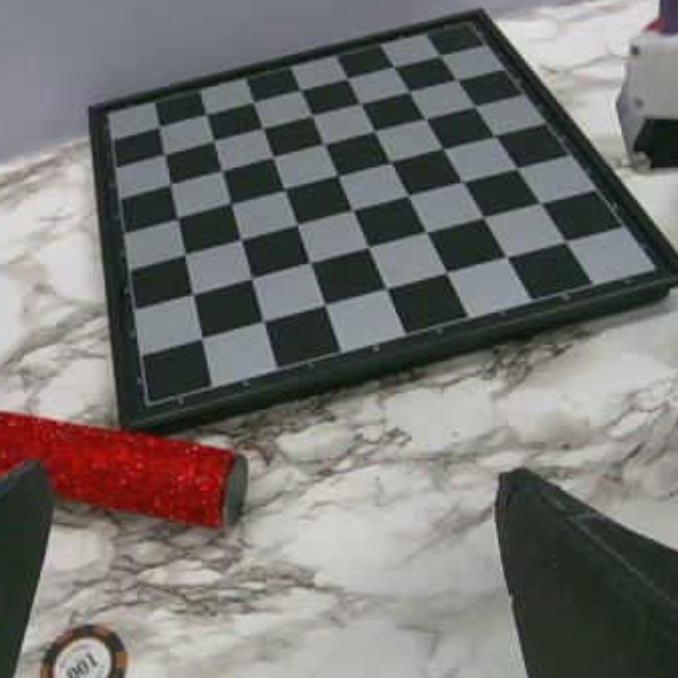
The horizontal offset in the image from the tool tip to the chessboard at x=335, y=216 is 26 mm to the right.
In the pointing direction, the distance still to close between the jaws and the chessboard is 313 mm.
Measured at the fingertips, my distance to the red glitter cylinder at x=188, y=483 is 227 mm.
